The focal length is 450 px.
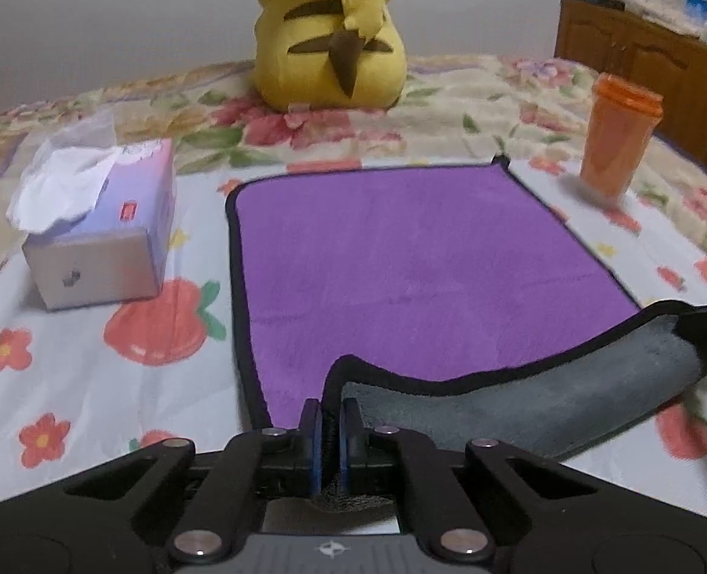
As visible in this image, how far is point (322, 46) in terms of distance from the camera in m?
0.554

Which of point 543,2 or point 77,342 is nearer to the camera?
point 77,342

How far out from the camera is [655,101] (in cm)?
35.8

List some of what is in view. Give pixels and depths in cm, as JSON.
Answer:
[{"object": "grey underside", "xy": [542, 401], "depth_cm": 20.9}, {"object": "tissue box", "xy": [100, 238], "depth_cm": 24.4}, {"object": "yellow plush toy", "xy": [330, 8], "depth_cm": 54.6}, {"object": "purple towel", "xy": [421, 262], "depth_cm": 32.3}]

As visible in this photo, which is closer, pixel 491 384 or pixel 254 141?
pixel 491 384

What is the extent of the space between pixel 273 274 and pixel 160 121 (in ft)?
1.532

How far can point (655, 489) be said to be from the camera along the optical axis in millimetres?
187

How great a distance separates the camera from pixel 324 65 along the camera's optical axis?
0.565 metres

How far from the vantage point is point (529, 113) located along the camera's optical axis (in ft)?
2.342

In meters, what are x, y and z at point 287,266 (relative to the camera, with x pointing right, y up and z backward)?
(-0.045, 0.014, -0.308)

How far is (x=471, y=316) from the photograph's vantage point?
0.281 meters

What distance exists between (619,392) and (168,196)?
344 millimetres

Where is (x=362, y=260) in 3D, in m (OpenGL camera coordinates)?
(0.007, 0.018, -0.318)

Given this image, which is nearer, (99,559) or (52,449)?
(99,559)

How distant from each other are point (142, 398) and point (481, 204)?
12.75 inches

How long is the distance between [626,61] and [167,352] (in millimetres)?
1801

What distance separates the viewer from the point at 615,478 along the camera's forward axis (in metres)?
0.195

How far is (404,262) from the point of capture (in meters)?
0.320
